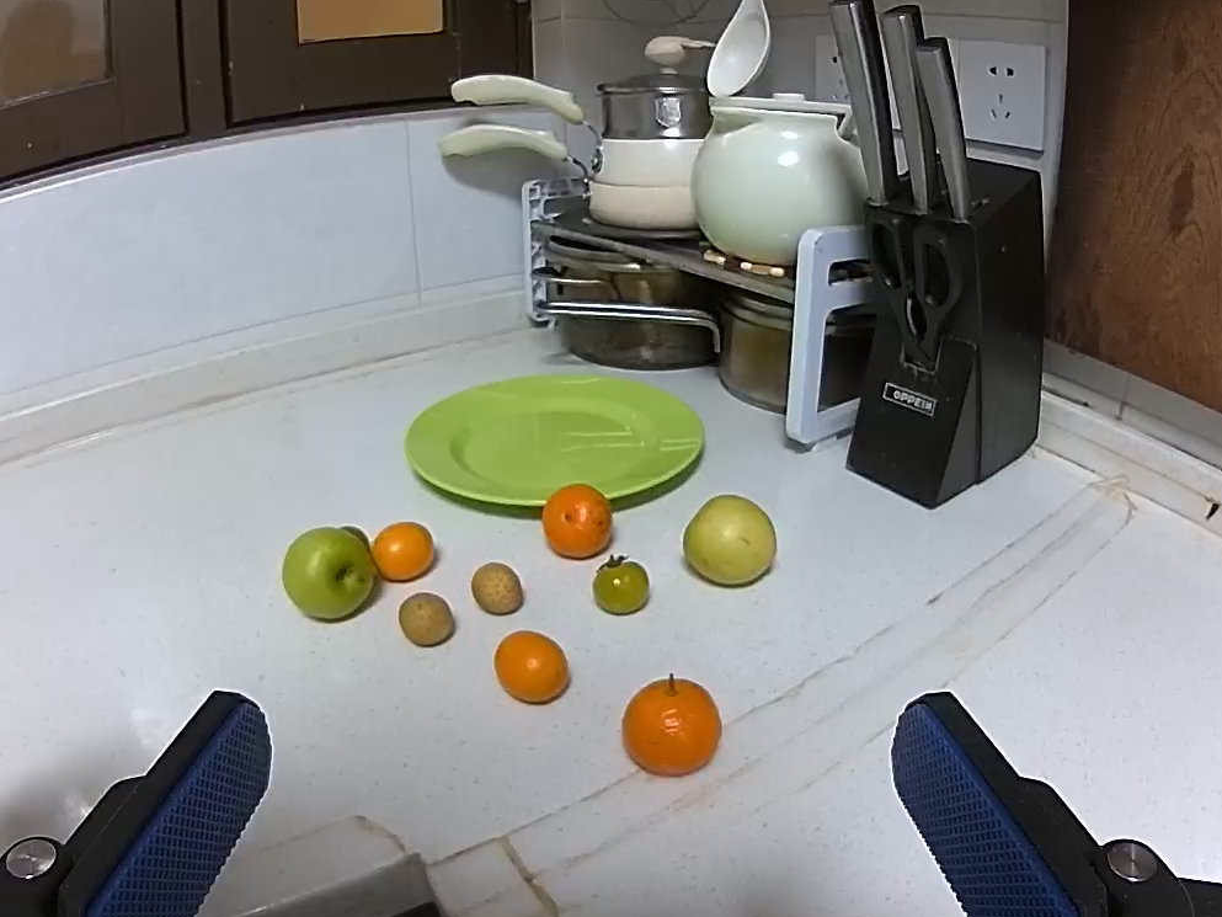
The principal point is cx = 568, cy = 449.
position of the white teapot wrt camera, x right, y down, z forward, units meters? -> 0.136, -0.198, 0.517
